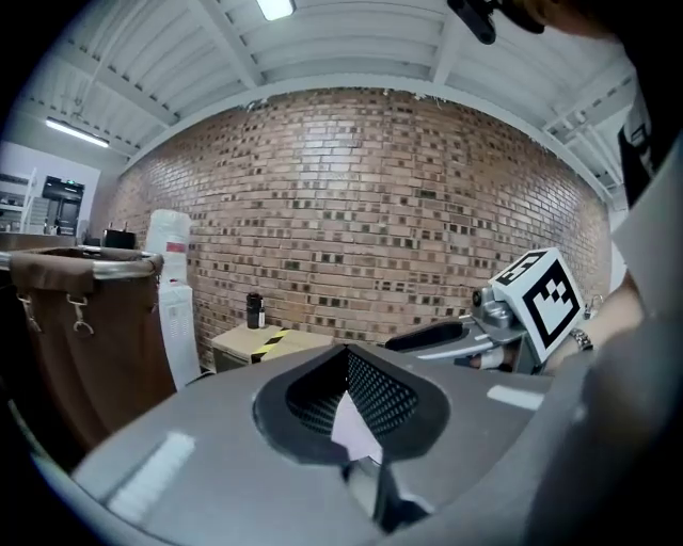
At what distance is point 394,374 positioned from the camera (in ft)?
0.225
